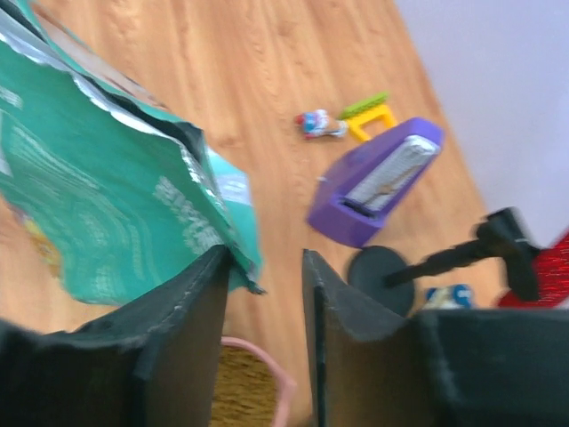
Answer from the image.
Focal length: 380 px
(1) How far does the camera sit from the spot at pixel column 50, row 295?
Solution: around 40 cm
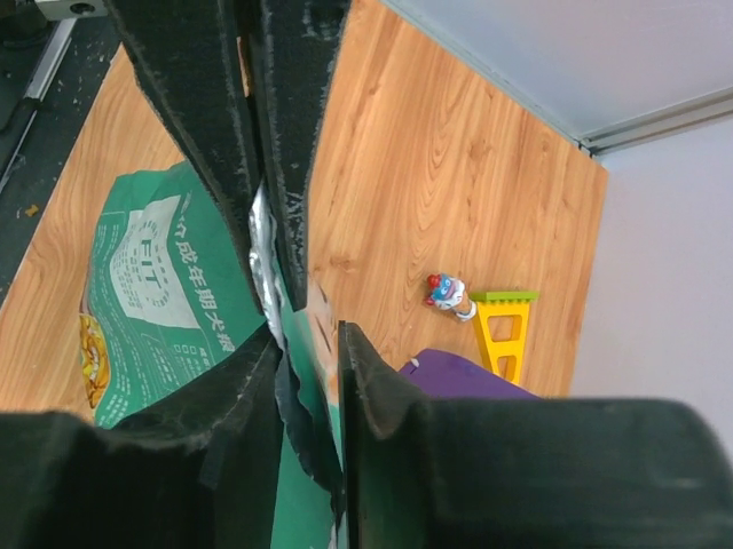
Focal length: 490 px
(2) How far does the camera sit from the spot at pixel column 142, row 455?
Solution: around 4 cm
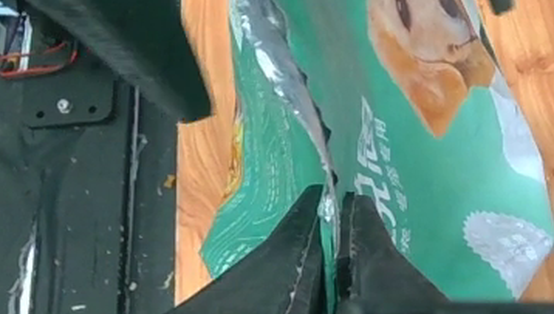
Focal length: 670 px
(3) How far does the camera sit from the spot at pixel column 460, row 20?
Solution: around 24 cm
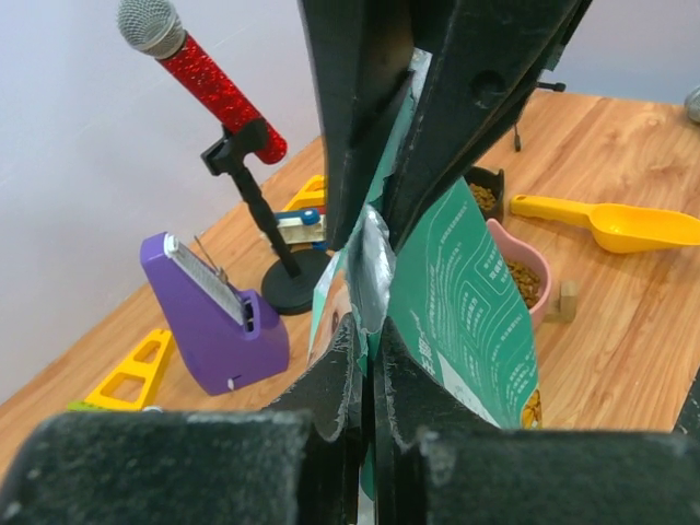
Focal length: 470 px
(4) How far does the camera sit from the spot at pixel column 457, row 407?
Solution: around 8 cm
